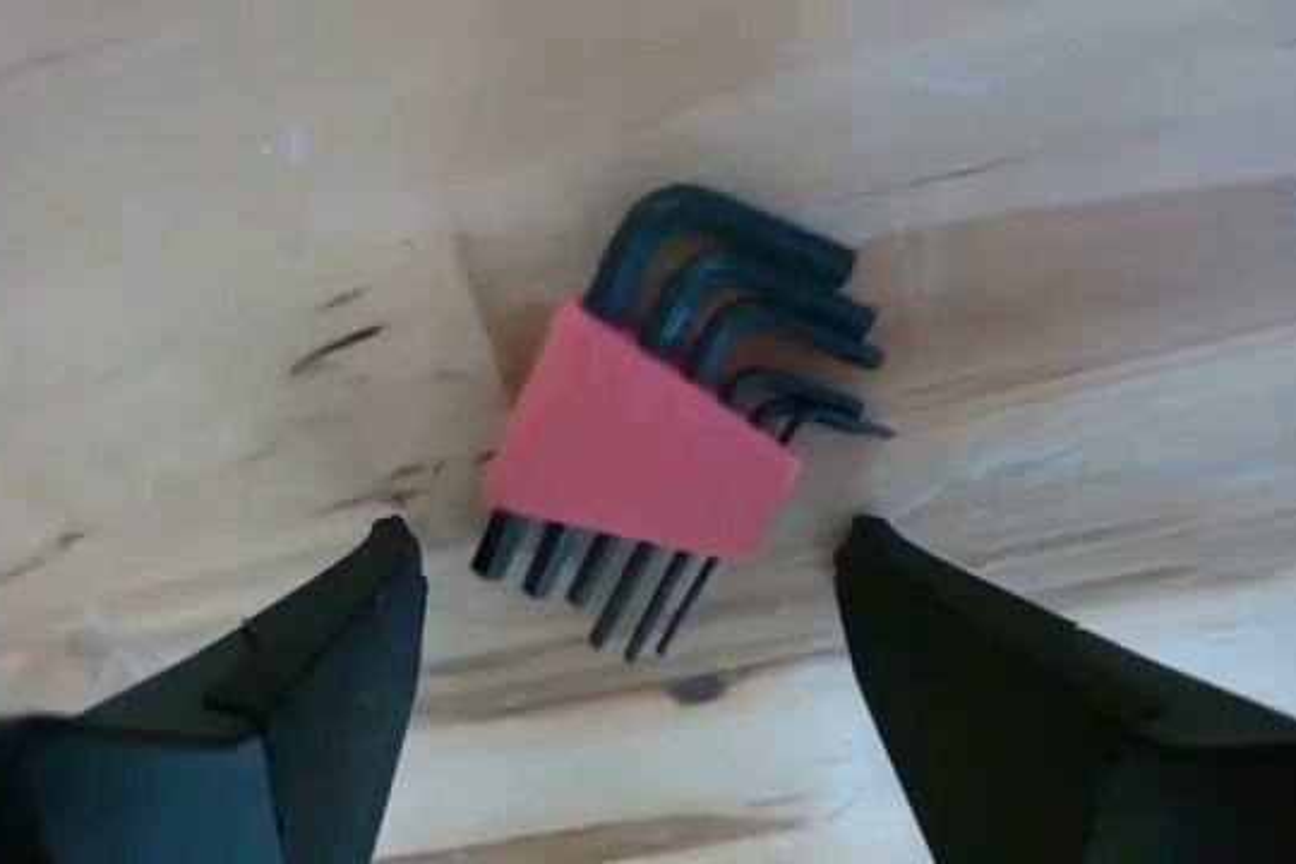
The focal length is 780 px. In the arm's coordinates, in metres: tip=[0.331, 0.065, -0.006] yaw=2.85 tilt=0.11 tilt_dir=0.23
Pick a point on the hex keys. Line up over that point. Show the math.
Hex keys: at (661, 445)
Where the gripper would land: (657, 557)
Offset right in the picture ≈ -0.001 m
Offset up in the picture ≈ 0.020 m
Picture right, in the arm's axes = (cos(yaw), sin(yaw)) = (cos(2.85), sin(2.85)) = (-0.958, 0.287)
Picture up, in the arm's axes = (-sin(yaw), cos(yaw)) = (-0.287, -0.958)
Move = offset right × picture right + offset up × picture up = -0.001 × (-0.958, 0.287) + 0.020 × (-0.287, -0.958) = (-0.005, -0.019) m
Goal = tip + move = (0.331, 0.065) + (-0.005, -0.019) = (0.326, 0.046) m
Length of the move = √((-0.005)² + (-0.019)²) = 0.01965 m
Already lined up (within 0.02 m)? 0.01965 < 0.02, so yes
